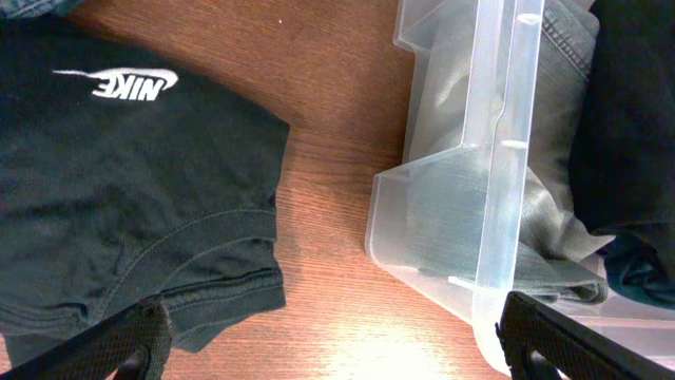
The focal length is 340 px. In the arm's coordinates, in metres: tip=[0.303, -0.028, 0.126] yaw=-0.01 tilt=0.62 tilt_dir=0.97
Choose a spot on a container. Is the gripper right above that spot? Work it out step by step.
Container: pixel (450, 194)
Where the gripper would land: (264, 254)
Error right in the picture ≈ 0.077 m
Error up in the picture ≈ 0.035 m
Picture right, in the arm's axes = (cos(yaw), sin(yaw)) = (cos(-0.01), sin(-0.01)) = (1.000, -0.010)
Picture up, in the arm's axes = (-sin(yaw), cos(yaw)) = (0.010, 1.000)
Move = error right × picture right + error up × picture up = 0.077 × (1.000, -0.010) + 0.035 × (0.010, 1.000) = (0.077, 0.034) m
Goal = tip + move = (0.303, -0.028) + (0.077, 0.034) = (0.380, 0.006) m
Length of the move = √(0.077² + 0.034²) = 0.084 m
Lined up (within 0.02 m)? 0.084 ≥ 0.02, so no
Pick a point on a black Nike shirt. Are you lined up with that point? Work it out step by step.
Black Nike shirt: pixel (141, 153)
Where the gripper would land: (264, 254)
Error right in the picture ≈ -0.066 m
Error up in the picture ≈ 0.055 m
Picture right, in the arm's axes = (cos(yaw), sin(yaw)) = (cos(-0.01), sin(-0.01)) = (1.000, -0.010)
Picture up, in the arm's axes = (-sin(yaw), cos(yaw)) = (0.010, 1.000)
Move = error right × picture right + error up × picture up = -0.066 × (1.000, -0.010) + 0.055 × (0.010, 1.000) = (-0.065, 0.056) m
Goal = tip + move = (0.303, -0.028) + (-0.065, 0.056) = (0.238, 0.028) m
Length of the move = √((-0.065)² + 0.056²) = 0.086 m
Lined up (within 0.02 m)? 0.086 ≥ 0.02, so no
